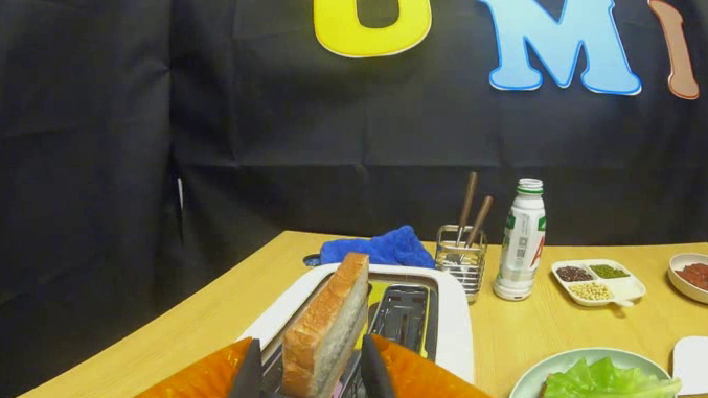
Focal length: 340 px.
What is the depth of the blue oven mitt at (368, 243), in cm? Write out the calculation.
Real span ≈ 16.1 cm
Edge pixels: (326, 242), (424, 246)
Span in pixels = √((424 − 326)² + (246 − 242)²) = 98 px
Depth = focal length × real span / span in pixels = 340 × 16.1 / 98 = 55.9 cm
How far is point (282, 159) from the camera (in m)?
0.852
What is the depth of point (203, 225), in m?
1.026
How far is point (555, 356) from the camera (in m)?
0.268
